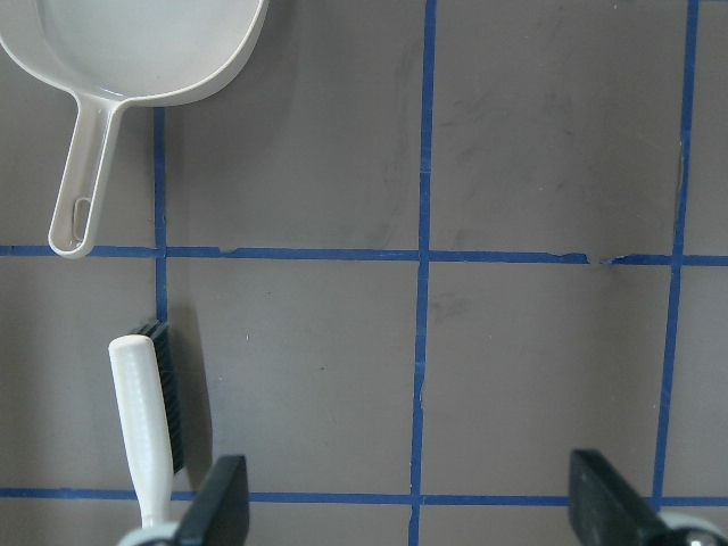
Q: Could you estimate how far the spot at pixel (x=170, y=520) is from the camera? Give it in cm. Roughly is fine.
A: It's 47cm away.
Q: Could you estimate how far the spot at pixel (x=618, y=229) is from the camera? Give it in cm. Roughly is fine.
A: It's 49cm away.
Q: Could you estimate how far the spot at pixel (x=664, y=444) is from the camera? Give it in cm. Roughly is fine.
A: It's 51cm away.
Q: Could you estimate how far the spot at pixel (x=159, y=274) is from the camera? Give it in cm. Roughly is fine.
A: It's 49cm away.
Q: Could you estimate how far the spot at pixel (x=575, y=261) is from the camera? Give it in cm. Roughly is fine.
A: It's 49cm away.
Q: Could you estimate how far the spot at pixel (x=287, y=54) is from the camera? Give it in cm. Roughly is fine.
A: It's 47cm away.
